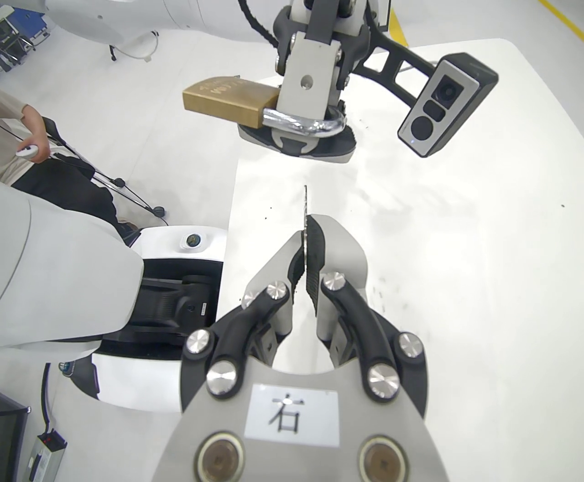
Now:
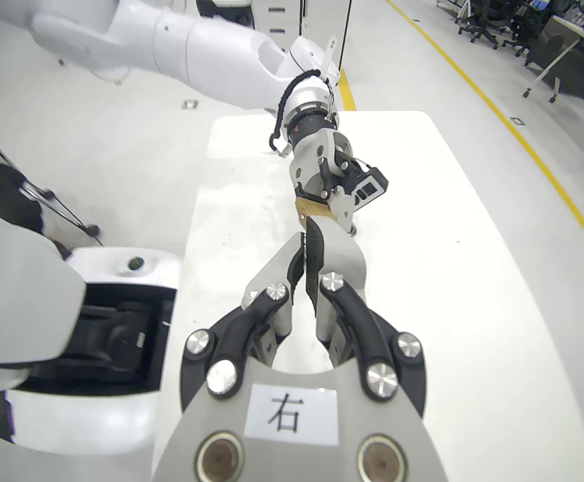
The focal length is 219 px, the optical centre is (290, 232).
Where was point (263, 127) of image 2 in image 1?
hidden
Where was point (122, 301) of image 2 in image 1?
[186, 274]
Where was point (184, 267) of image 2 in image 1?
[227, 244]
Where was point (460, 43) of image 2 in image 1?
out of view
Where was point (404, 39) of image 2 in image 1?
out of view
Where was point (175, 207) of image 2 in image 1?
[227, 185]
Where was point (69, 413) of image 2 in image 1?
[144, 373]
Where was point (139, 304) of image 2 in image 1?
[200, 277]
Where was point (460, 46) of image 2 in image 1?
out of view
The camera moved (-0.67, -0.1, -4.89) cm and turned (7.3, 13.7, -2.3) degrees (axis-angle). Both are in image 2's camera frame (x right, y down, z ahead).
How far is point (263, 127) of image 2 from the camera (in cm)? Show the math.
Same point in image 1: hidden, so can't triangulate
Depth by eye ≈ 56.8 cm
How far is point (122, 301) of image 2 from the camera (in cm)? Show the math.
Same point in image 1: (186, 274)
Lens distortion: too large to triangulate
Depth by eye ≈ 70.7 cm
